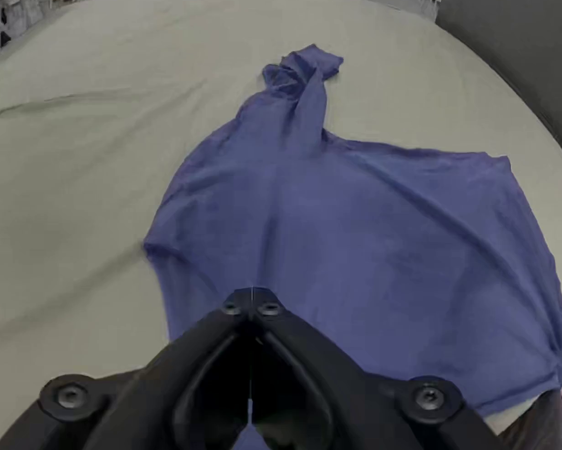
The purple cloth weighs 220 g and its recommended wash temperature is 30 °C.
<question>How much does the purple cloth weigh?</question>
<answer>The purple cloth weighs 220 g.</answer>
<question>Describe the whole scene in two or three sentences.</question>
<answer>A bluish-purple cloth that looks like a garment is laid out mostly flat, with one part bunched and twisted at the far end. It lies on a pale beige, slightly wrinkled fabric surface, with something dark grey at the upper right. A black two-fingered gripper with visible screws reaches in from the bottom edge.</answer>
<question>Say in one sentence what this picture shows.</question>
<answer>A bluish-purple piece of cloth, possibly a shirt, lies spread out on a pale beige fabric surface in front of a black gripper.</answer>
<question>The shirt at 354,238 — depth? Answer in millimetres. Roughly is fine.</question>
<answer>264 millimetres</answer>
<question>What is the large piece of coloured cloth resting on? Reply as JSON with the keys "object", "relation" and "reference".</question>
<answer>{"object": "bluish-purple cloth", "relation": "on", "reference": "pale beige fabric surface"}</answer>
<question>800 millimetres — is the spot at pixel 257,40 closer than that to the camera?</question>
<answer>yes</answer>
